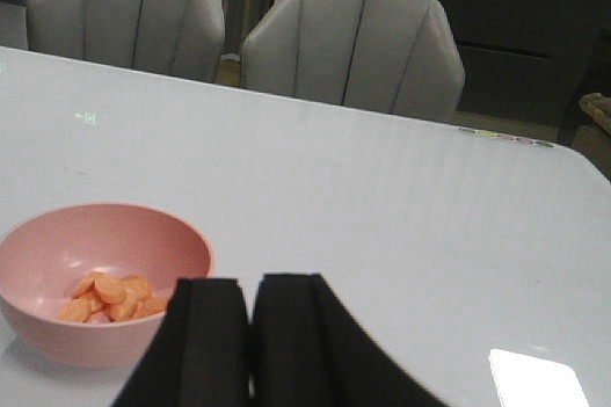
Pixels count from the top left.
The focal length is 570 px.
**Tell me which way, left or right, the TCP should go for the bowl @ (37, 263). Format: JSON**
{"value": "left"}

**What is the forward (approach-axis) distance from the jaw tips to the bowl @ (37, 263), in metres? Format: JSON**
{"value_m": 0.235}

